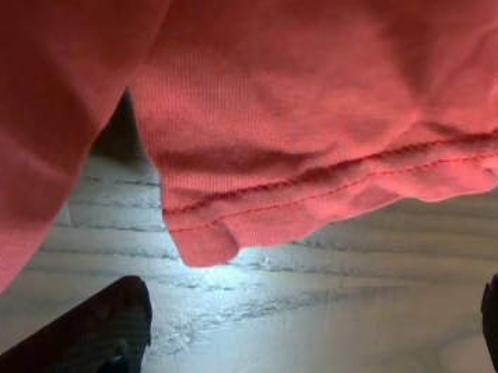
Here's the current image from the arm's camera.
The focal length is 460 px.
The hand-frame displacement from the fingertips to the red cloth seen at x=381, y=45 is 16 millimeters to the right, 43 millimeters up and 40 millimeters forward.
